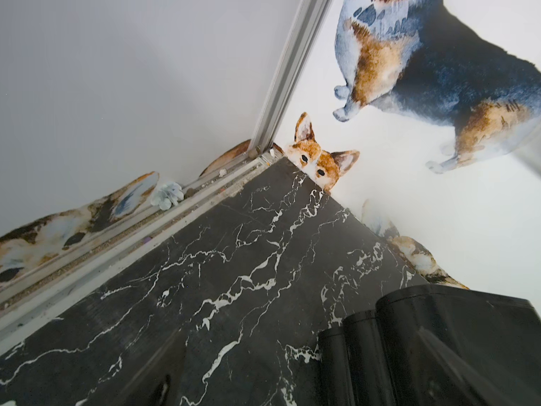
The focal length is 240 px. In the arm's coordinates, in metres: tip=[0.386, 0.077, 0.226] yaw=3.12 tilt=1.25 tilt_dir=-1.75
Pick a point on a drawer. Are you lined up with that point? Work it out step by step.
Drawer: pixel (483, 332)
Where the gripper would land, going straight down: (207, 405)
Error right in the picture ~ 0.174 m
Error up in the picture ~ 0.034 m
Picture right, in the arm's axes = (cos(yaw), sin(yaw)) = (cos(3.12), sin(3.12)) = (-1.000, 0.022)
Picture up, in the arm's axes = (-sin(yaw), cos(yaw)) = (-0.022, -1.000)
Move = error right * picture right + error up * picture up = 0.174 * (-1.000, 0.022) + 0.034 * (-0.022, -1.000) = (-0.175, -0.030) m
Target = tip + move = (0.386, 0.077) + (-0.175, -0.030) = (0.211, 0.047) m
Length of the move = sqrt((-0.175)**2 + (-0.030)**2) = 0.178 m
Lined up (within 0.02 m)? 0.178 >= 0.02, so no
